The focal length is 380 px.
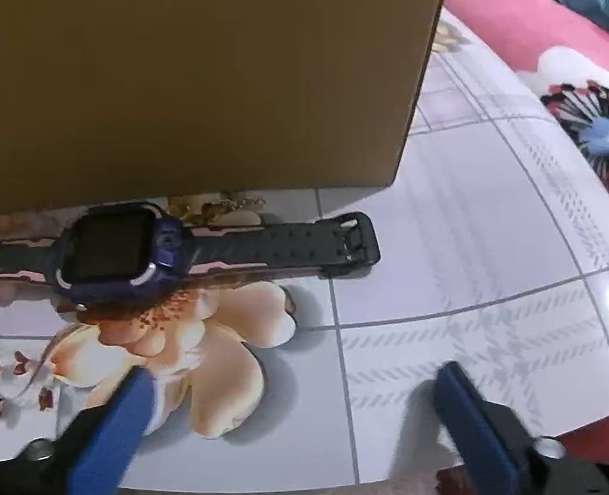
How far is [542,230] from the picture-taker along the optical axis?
0.142 metres

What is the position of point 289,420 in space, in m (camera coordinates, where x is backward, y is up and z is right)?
(-0.112, -0.054, -0.004)

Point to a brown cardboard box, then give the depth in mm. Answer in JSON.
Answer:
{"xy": [161, 78], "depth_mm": 114}

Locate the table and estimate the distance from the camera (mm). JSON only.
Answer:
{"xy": [504, 234], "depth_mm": 146}

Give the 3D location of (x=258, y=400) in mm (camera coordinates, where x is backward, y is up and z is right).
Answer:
(-116, -49, -15)

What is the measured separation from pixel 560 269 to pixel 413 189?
0.244 feet

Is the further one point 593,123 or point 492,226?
point 593,123

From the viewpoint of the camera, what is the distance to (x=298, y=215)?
0.161 metres

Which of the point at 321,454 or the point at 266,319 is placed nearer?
the point at 321,454

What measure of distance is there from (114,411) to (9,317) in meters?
0.091

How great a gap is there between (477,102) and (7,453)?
0.282 metres

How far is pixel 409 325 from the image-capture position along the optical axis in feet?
0.431

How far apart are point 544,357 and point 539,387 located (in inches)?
0.44

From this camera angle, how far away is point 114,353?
122mm

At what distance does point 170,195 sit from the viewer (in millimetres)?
165

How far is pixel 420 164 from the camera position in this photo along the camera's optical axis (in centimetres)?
17.7

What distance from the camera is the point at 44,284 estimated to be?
0.130m

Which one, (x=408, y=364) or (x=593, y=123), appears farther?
(x=593, y=123)

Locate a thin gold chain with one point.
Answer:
(233, 203)

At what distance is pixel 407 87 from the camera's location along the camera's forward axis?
12.7 centimetres

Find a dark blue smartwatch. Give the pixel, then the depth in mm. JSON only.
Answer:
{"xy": [118, 253], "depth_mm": 129}
